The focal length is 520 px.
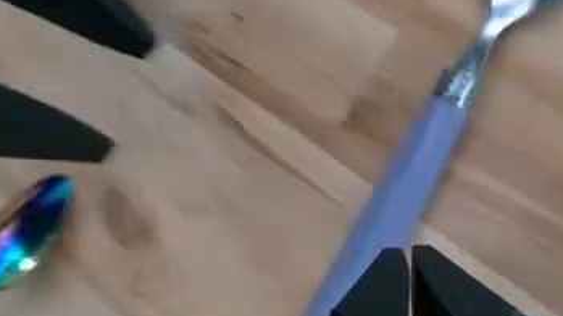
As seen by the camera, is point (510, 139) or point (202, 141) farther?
point (202, 141)

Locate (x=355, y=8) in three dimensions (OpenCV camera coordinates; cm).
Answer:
(2.5, -4.8, 17.0)

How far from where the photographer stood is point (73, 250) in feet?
0.73

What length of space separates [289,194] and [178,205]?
47mm

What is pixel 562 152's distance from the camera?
131 millimetres

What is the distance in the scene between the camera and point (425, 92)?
154mm

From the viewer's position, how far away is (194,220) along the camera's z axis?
0.19 meters

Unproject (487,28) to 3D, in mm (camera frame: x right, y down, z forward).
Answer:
(60, -37, 146)

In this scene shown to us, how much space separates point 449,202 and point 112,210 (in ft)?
0.44

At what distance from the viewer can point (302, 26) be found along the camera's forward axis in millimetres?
180

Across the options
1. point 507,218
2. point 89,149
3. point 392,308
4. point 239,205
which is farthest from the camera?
point 239,205

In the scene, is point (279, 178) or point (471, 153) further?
point (279, 178)

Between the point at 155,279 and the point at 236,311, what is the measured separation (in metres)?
0.04

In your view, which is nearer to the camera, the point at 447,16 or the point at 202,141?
the point at 447,16

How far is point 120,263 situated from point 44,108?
3.17 inches

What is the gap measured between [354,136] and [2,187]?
17.2 cm

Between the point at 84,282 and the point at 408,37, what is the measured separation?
156 mm

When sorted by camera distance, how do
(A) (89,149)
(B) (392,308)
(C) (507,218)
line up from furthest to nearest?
(A) (89,149) → (C) (507,218) → (B) (392,308)

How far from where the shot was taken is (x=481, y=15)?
148 mm

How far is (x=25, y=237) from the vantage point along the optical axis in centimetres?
21.6

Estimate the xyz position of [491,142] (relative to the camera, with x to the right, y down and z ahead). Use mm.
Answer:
(59, -4, 141)

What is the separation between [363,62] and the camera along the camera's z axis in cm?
16.6

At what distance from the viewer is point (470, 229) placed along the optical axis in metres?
0.14
